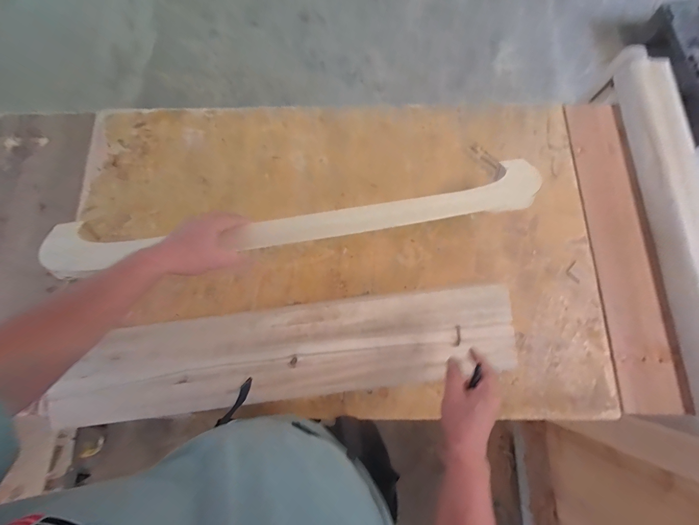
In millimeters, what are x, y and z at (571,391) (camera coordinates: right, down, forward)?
(454, 264, 616)

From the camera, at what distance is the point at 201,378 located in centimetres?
58.2

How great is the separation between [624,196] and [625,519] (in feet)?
2.996

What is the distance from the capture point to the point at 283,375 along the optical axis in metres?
0.581

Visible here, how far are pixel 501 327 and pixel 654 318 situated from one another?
0.357 metres

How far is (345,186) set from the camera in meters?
0.726

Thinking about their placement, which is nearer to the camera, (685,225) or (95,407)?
(95,407)

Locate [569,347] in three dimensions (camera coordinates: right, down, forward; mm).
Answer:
(461, 178, 630)

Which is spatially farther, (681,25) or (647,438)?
(681,25)

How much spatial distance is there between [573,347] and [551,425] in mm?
693

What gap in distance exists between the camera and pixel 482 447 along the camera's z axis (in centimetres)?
39.5

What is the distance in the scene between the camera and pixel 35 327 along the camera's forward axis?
1.046ft

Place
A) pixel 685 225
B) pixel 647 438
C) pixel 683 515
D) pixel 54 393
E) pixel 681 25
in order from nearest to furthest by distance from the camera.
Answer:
pixel 54 393 → pixel 685 225 → pixel 683 515 → pixel 647 438 → pixel 681 25

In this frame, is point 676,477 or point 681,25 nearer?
point 676,477

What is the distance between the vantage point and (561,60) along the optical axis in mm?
1624

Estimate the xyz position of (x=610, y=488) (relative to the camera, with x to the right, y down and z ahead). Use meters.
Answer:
(0.784, 0.679, 0.903)

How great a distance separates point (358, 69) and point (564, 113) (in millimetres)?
1222

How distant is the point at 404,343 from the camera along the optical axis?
1.930 ft

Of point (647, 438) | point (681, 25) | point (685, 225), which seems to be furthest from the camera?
point (681, 25)

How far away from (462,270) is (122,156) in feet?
2.832

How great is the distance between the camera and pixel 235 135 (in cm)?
75.2

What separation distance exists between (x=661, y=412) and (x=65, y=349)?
1006 millimetres

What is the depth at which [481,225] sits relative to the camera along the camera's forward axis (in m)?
0.688
